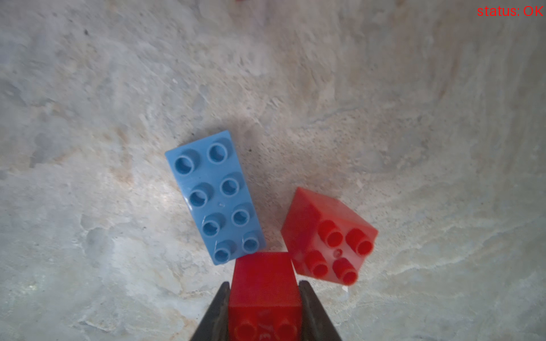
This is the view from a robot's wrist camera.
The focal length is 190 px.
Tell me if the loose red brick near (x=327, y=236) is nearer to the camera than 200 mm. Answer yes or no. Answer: Yes.
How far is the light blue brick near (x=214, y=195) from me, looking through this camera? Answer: Around 94 mm.
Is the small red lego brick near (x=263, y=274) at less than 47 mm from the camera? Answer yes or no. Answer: No.
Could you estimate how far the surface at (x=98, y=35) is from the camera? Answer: Around 89 mm.
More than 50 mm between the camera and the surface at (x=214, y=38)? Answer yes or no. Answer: Yes.
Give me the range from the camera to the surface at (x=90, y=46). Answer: Around 89 mm.
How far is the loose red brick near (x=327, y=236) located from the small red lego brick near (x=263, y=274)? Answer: Around 36 mm.
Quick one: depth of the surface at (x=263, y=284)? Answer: Around 88 mm.
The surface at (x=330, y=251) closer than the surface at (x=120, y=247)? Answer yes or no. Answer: Yes.
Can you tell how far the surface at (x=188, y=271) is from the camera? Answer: Around 129 mm.
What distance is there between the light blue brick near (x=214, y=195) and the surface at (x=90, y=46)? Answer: Around 87 mm.
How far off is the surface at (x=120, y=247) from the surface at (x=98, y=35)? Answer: Around 106 mm.
